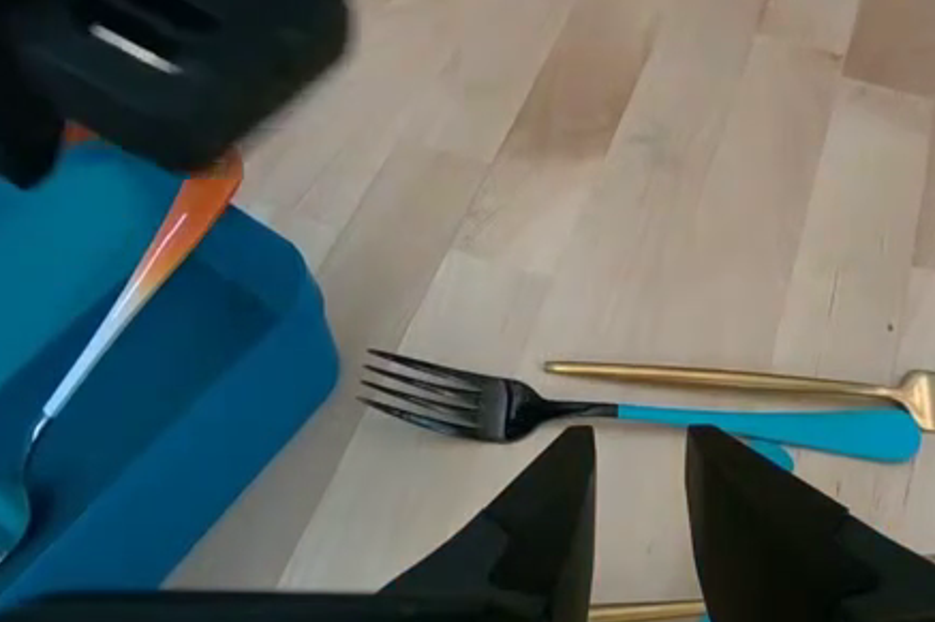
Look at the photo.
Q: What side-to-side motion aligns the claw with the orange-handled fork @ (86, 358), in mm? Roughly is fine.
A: 180 millimetres left
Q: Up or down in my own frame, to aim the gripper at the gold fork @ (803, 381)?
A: Down
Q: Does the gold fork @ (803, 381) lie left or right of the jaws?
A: Right
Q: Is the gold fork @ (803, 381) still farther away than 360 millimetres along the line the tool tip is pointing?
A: No
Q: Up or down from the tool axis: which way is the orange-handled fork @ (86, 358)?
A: Down
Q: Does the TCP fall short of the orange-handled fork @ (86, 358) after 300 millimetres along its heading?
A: No
